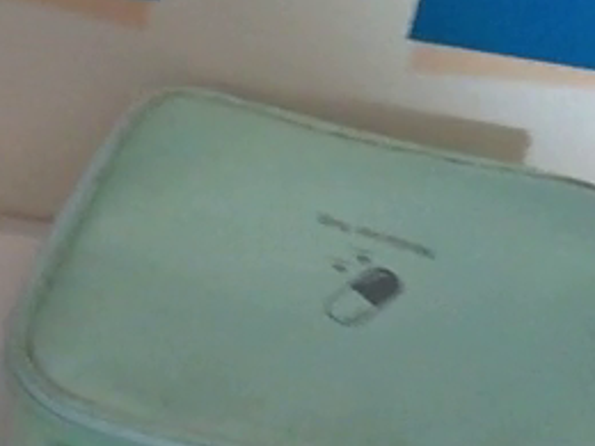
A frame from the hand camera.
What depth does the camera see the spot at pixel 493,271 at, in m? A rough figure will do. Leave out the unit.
0.39
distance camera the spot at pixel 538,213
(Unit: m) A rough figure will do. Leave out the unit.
0.43
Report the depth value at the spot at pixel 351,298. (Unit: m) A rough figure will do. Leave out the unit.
0.37
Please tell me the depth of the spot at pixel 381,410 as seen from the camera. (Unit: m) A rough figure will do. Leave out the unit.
0.32
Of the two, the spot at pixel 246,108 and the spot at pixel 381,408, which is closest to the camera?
spot at pixel 381,408
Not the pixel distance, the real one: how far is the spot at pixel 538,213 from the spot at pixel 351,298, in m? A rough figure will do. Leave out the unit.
0.12
